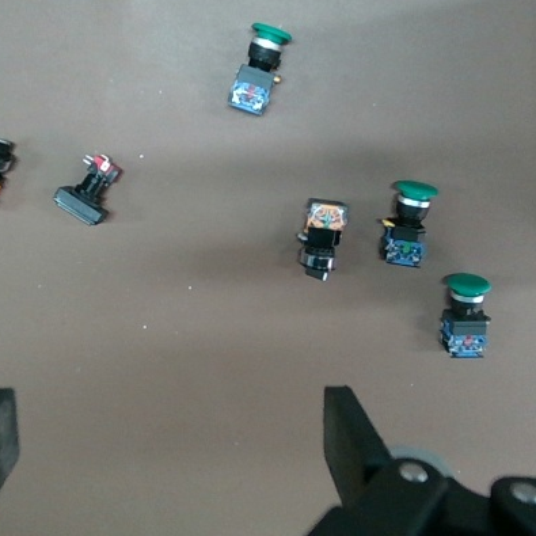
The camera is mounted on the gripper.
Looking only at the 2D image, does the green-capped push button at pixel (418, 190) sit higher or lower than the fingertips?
higher

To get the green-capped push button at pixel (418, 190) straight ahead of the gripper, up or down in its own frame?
up

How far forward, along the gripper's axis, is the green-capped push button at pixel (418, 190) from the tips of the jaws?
12.7 inches

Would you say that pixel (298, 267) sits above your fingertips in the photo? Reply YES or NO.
YES

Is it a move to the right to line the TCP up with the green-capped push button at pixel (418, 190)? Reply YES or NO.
YES

